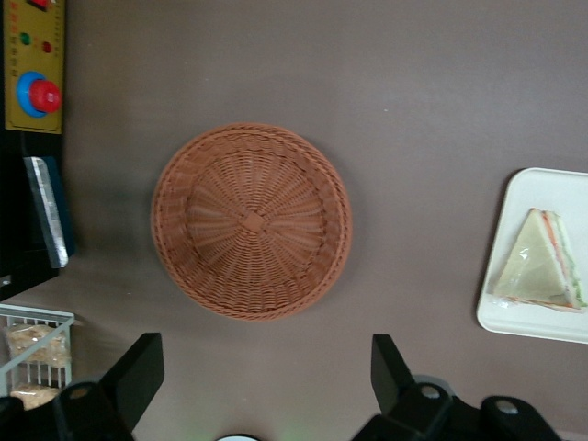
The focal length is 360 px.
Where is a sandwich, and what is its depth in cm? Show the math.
Pixel: (539, 273)
Edge pixels: (539, 304), (558, 216)
Size in the image = √((558 − 539)² + (304 − 216)²) = 90 px
Actual size ≈ 14.0 cm
Distance from the camera = focal length × actual size ÷ size in the image = 360 × 14.0 ÷ 90 = 56.0 cm
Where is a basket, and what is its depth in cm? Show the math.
Pixel: (252, 213)
Edge pixels: (152, 221), (351, 221)
Size in the image = 351 − 152 = 199 px
Actual size ≈ 29.3 cm
Distance from the camera = focal length × actual size ÷ size in the image = 360 × 29.3 ÷ 199 = 53.0 cm
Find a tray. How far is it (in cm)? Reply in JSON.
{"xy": [544, 188], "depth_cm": 52.0}
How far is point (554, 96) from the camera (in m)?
0.49
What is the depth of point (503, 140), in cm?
51.1
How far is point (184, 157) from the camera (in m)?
0.51
